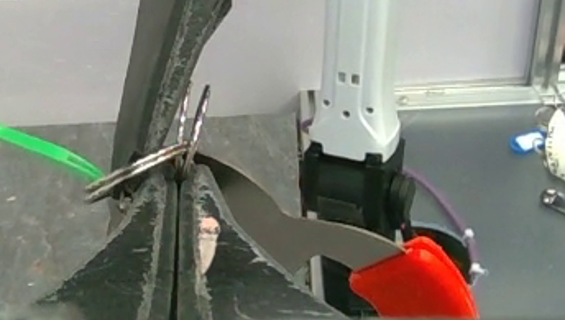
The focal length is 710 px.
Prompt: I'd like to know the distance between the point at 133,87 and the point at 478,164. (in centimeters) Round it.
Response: 69

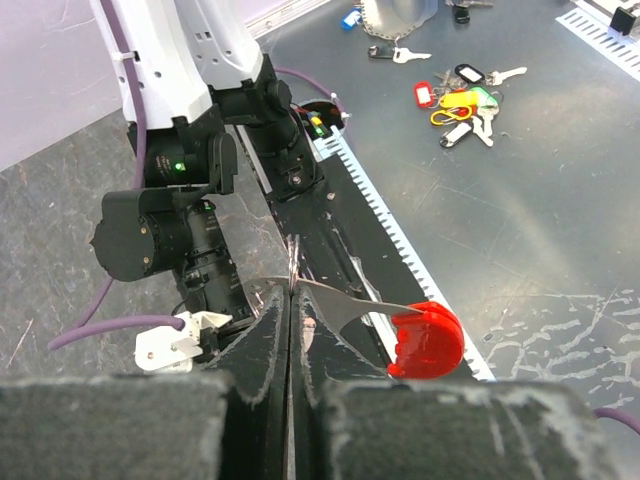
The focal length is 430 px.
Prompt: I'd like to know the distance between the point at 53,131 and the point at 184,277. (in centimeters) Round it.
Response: 62

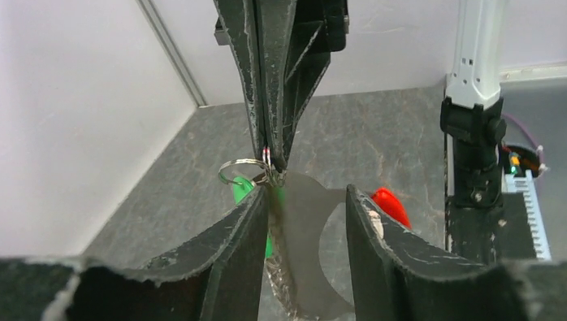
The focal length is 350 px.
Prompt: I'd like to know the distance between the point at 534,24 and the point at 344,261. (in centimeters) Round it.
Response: 62

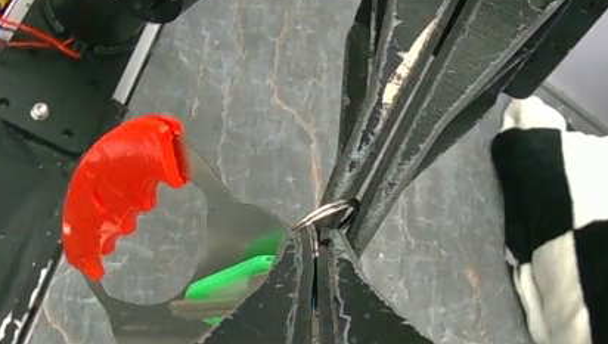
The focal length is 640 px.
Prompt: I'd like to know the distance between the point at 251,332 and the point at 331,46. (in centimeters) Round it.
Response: 50

